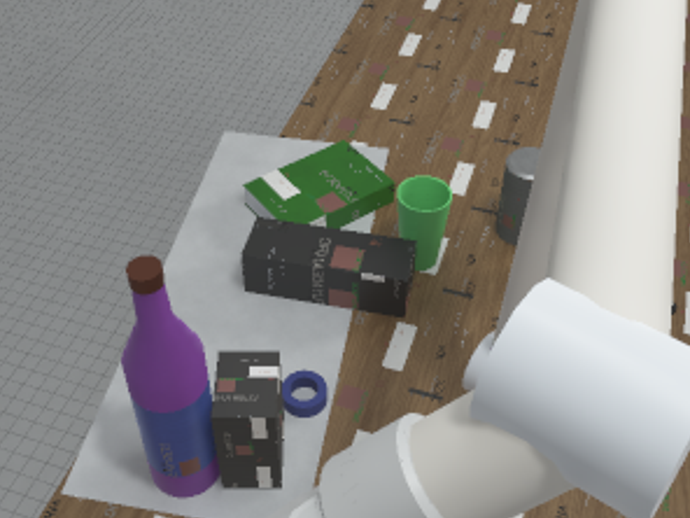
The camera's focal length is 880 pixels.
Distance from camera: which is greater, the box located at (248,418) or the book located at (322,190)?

book

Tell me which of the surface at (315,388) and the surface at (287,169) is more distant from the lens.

surface at (287,169)

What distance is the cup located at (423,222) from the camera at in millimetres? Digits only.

1081

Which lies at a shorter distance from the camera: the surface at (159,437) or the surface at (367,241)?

surface at (159,437)

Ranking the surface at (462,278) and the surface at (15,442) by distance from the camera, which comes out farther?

surface at (15,442)

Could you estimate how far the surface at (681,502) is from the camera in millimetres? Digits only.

921

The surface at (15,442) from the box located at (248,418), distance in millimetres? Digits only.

1336

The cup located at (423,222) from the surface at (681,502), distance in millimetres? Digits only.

414

